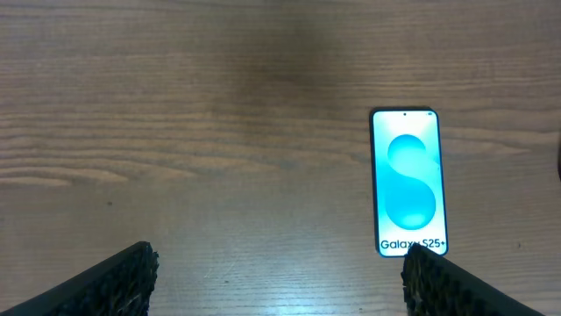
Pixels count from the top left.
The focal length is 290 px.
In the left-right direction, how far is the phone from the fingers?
right 13.5 cm
